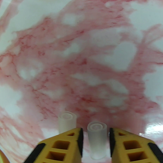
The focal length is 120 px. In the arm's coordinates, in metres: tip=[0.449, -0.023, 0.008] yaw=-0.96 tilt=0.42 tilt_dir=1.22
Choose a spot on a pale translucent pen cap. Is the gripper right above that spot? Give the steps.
Pale translucent pen cap: pixel (96, 141)
Spot straight below the gripper: (89, 128)
Error right in the image ≈ 0.008 m
Error up in the image ≈ -0.009 m
Image right, in the arm's axes = (cos(yaw), sin(yaw)) = (cos(-0.96), sin(-0.96)) = (0.574, -0.819)
Image up, in the arm's axes = (-sin(yaw), cos(yaw)) = (0.819, 0.574)
Move = error right × image right + error up × image up = 0.008 × (0.574, -0.819) + (-0.009) × (0.819, 0.574) = (-0.003, -0.012) m
Target = tip + move = (0.449, -0.023) + (-0.003, -0.012) = (0.446, -0.035) m
Length of the move = √((-0.003)² + (-0.012)²) = 0.012 m
Lined up (within 0.02 m)? 0.012 < 0.02, so yes
